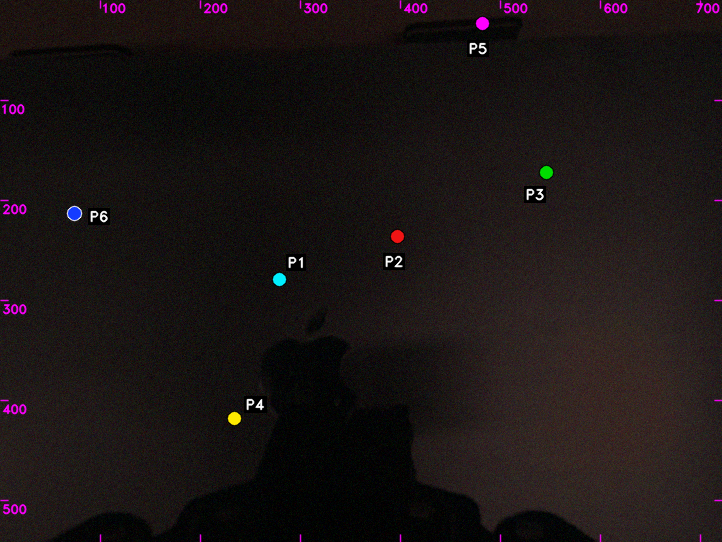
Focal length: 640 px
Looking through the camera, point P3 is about 205 mm away.
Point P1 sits 210 mm from the camera.
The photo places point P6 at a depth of 213 mm.
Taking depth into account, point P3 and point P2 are 53 mm apart.
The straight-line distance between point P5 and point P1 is 109 mm.
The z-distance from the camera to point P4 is 212 mm.
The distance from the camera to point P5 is 207 mm.
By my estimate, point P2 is 208 mm from the camera.
